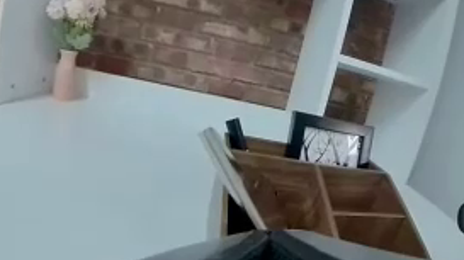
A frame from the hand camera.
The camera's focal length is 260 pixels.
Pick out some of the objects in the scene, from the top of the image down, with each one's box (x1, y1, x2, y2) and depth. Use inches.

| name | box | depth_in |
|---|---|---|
| pink flower vase | [53, 49, 87, 102] | 22.5 |
| black picture frame | [284, 112, 374, 168] | 11.8 |
| wooden desk organizer | [224, 138, 428, 258] | 11.2 |

